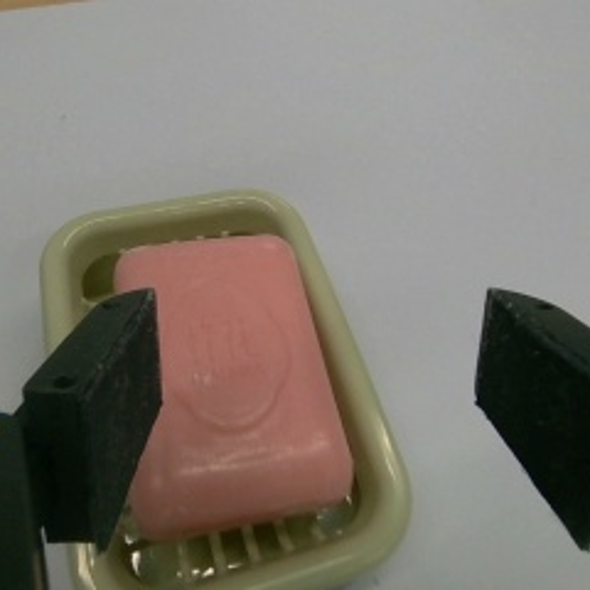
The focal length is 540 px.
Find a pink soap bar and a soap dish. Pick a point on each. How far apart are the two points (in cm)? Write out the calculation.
Pink soap bar: pixel (247, 463), depth ~ 12.2 cm
Soap dish: pixel (315, 549), depth ~ 12.6 cm
Gap in the image plane ~ 2.7 cm
Depth gap = 12.6 - 12.2 = 0.4 cm
Straight-line distance = sqrt(gap in the image plane**2 + depth gap**2) = sqrt(2.7**2 + 0.4**2) = 2.7 cm
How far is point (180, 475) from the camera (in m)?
0.120
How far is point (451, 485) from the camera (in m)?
0.166
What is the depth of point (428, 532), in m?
0.159
